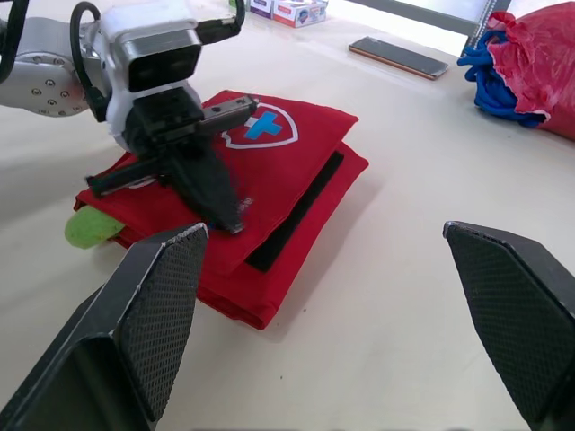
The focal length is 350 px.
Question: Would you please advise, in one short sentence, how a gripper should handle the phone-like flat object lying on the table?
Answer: Please grip it gently by its edges and avoid pressing on its flat face.

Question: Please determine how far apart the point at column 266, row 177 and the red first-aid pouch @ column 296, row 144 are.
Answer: 4.3cm

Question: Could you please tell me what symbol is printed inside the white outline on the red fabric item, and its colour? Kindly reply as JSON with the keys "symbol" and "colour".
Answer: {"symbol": "cross", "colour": "blue"}

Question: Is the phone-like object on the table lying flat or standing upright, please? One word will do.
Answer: Flat

